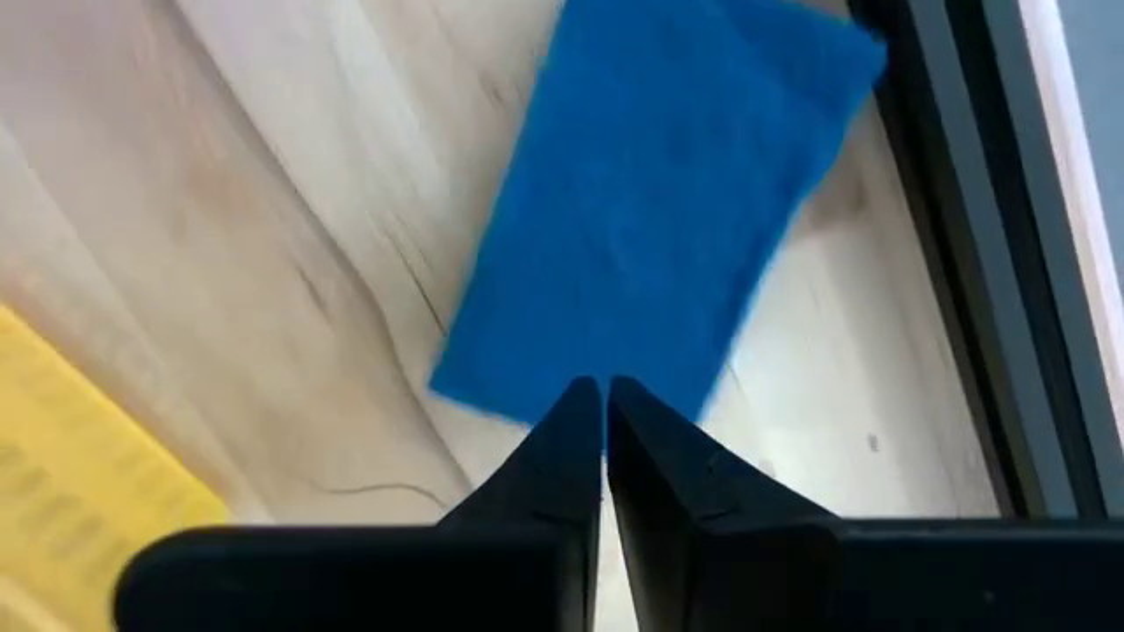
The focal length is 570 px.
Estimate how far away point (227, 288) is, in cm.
14.2
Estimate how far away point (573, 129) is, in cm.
12.6
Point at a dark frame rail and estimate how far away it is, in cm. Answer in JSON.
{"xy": [984, 264], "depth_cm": 12.4}
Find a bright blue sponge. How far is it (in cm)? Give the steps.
Location: (657, 195)
Edges: (512, 161), (773, 255)
Span in the image = √((773 - 512)² + (255 - 161)²) = 277 px
True span ≈ 6.3 cm
Depth = focal length × true span / span in the image = 570 × 6.3 / 277 = 13.0 cm
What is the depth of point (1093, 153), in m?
0.129
